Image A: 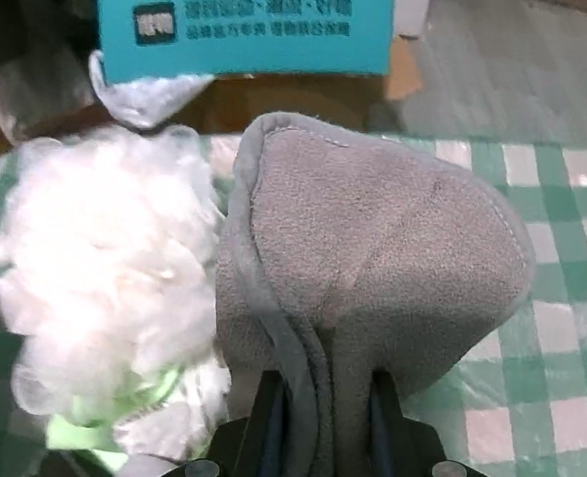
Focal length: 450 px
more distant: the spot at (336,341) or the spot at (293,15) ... spot at (293,15)
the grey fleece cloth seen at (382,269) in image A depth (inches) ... 5
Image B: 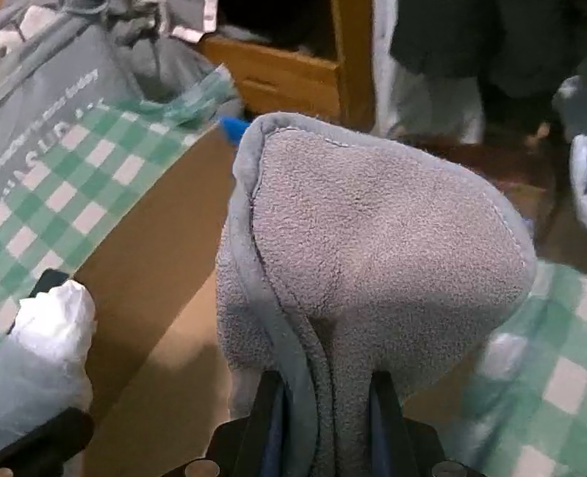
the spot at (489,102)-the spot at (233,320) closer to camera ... spot at (233,320)
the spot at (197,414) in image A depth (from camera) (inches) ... 9
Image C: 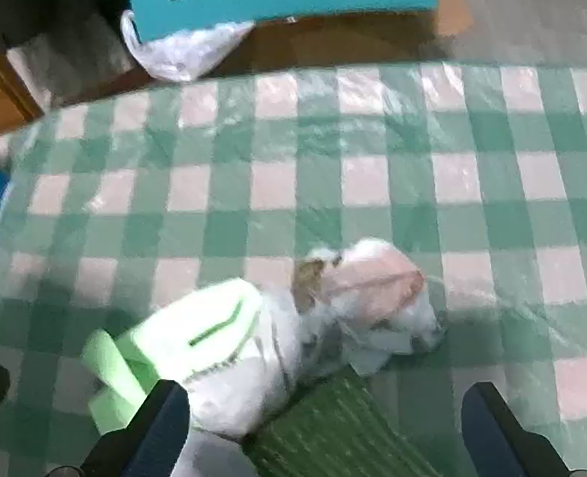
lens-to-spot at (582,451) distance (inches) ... 7
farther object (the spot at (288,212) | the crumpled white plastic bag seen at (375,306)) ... spot at (288,212)
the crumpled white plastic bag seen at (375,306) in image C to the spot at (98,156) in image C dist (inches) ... 9
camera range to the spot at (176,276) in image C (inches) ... 11
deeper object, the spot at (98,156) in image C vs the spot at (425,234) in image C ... spot at (98,156) in image C
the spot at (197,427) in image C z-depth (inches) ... 7
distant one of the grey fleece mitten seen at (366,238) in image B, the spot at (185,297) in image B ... spot at (185,297) in image B
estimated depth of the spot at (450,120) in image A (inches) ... 36
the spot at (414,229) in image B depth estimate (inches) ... 5
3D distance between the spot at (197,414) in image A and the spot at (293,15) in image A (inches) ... 16
